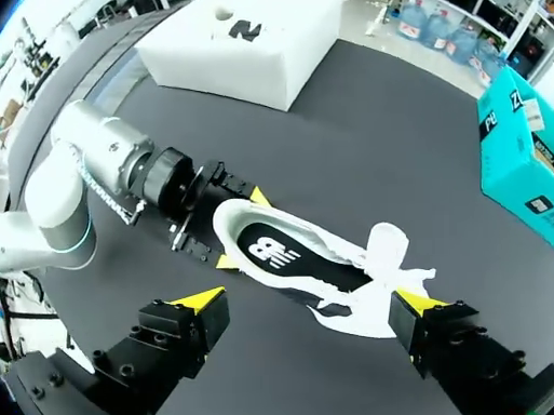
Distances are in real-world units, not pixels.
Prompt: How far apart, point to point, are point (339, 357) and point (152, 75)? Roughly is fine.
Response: 0.69 meters

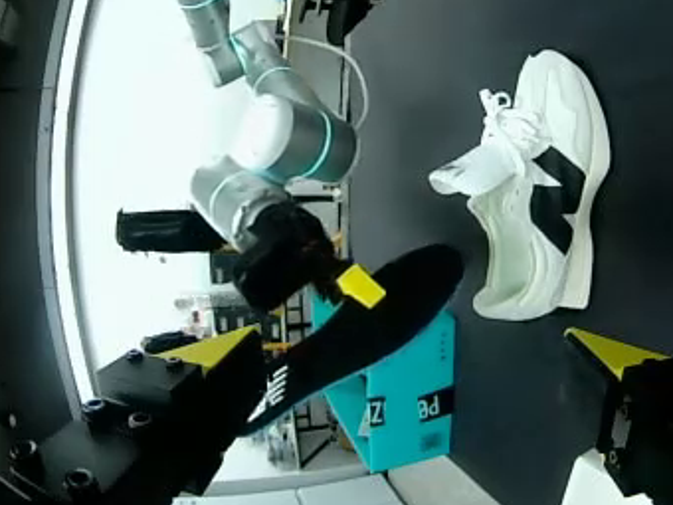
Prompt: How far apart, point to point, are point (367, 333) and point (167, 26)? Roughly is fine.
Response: 3.58 meters

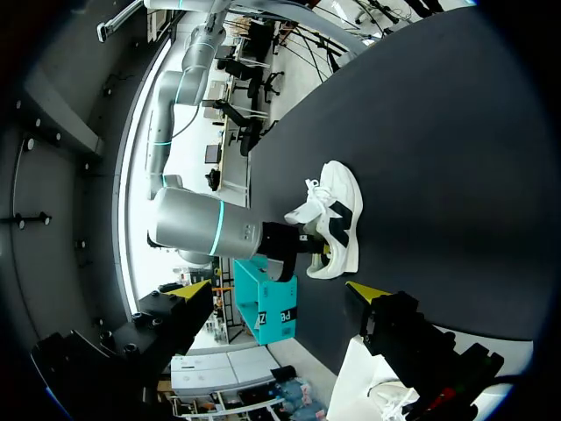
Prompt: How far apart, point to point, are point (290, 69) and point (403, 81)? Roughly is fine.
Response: 2.82 meters

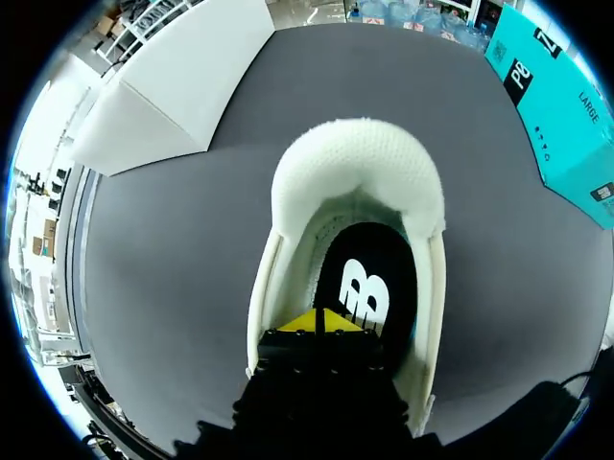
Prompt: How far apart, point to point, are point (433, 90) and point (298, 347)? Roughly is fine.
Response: 0.27 meters

